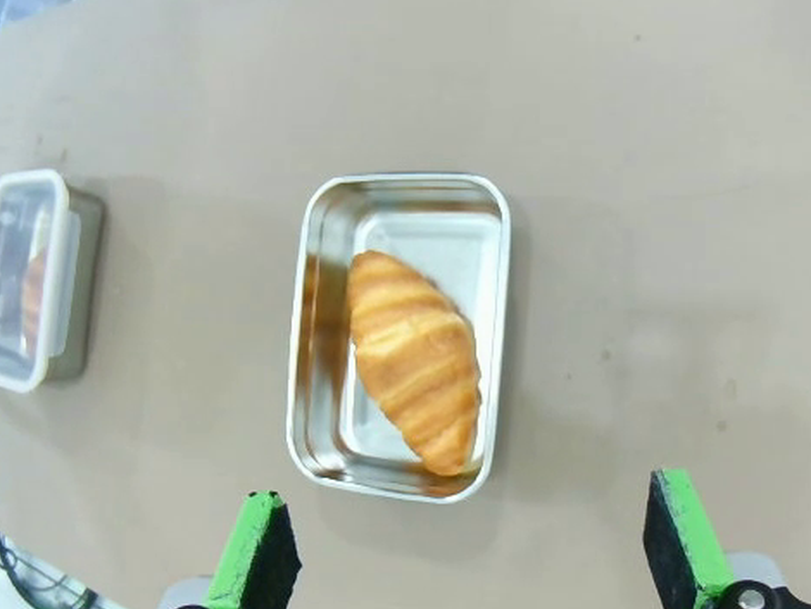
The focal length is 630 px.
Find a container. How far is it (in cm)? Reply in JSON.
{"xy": [444, 225], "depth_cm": 39.3}
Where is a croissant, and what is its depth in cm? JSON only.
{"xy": [413, 339], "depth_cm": 34.9}
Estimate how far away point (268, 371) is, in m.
0.43
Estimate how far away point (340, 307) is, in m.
0.39
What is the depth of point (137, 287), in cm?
46.9
